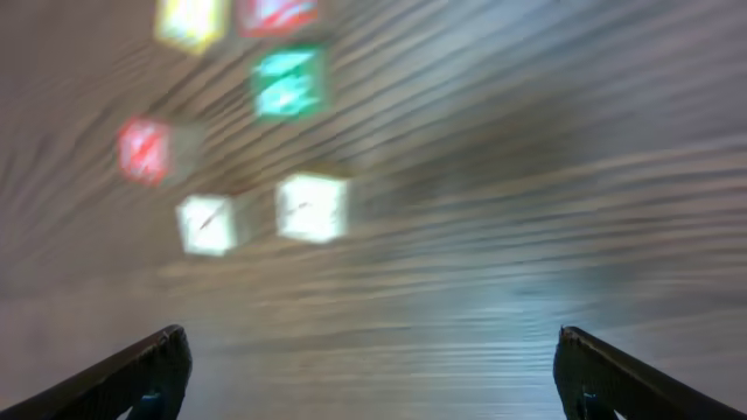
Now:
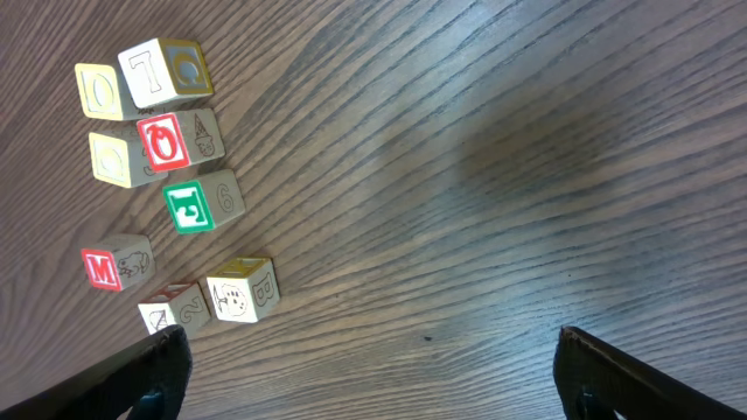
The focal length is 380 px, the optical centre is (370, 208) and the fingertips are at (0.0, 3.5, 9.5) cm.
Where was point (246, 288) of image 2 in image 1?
[330, 198]
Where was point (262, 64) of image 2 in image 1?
out of view
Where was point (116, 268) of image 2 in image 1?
[155, 158]
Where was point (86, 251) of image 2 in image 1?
[122, 132]
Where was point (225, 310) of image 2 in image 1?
[290, 225]
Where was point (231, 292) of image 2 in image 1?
[306, 203]
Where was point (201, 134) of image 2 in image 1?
out of view
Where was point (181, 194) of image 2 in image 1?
[277, 68]
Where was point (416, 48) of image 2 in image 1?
out of view
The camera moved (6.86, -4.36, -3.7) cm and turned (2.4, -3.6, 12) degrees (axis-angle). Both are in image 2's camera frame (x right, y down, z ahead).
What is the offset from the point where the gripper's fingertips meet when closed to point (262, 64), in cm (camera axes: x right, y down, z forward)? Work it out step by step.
Same point in image 1: out of view, so can't triangulate
Estimated depth ≈ 20.7 cm
Right of the camera = (x - centre x) * depth / focal length = (262 - 370) * 20.7 / 380 = -5.9 cm
Down from the camera = (y - centre y) * depth / focal length = (64 - 208) * 20.7 / 380 = -7.8 cm
Offset = (right, down, depth) - fingertips = (-5.9, -7.8, 20.7) - (0.0, 3.5, 9.5) = (-5.9, -11.3, 11.2) cm
Would closing now pinch that exact spot? no
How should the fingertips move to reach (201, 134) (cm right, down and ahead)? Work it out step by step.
Same point in image 1: out of view, so can't triangulate
Estimated depth ≈ 21.6 cm
Right of the camera = (x - centre x) * depth / focal length = (201 - 370) * 21.6 / 380 = -9.6 cm
Down from the camera = (y - centre y) * depth / focal length = (134 - 208) * 21.6 / 380 = -4.2 cm
Offset = (right, down, depth) - fingertips = (-9.6, -4.2, 21.6) - (0.0, 3.5, 9.5) = (-9.6, -7.7, 12.1) cm
Would closing now pinch that exact spot? no
